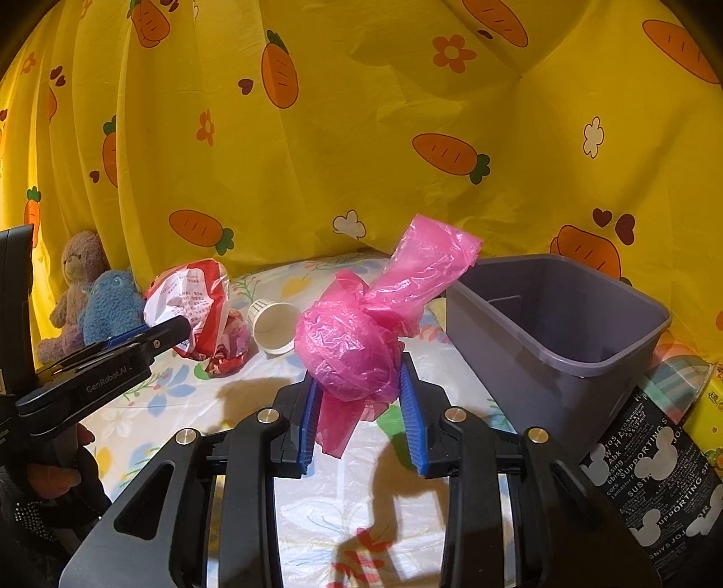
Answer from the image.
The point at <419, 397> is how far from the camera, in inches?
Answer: 3.3 inches
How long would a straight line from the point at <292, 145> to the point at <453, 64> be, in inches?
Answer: 13.7 inches
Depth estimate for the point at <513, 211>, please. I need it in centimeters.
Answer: 51.7 centimeters
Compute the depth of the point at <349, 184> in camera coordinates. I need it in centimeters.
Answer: 47.5 centimeters
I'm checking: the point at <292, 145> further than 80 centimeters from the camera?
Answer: no
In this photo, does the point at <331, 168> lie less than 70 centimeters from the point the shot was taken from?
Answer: yes
